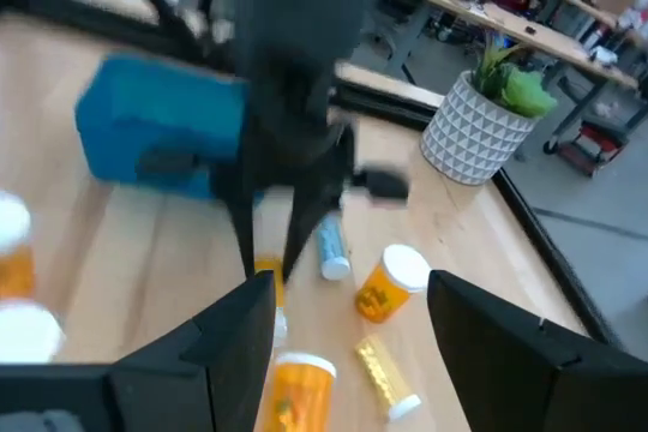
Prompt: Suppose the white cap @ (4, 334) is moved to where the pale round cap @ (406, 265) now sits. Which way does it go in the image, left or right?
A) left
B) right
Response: B

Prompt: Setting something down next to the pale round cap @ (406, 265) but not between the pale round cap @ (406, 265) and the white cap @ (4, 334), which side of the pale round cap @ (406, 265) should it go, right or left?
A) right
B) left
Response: A

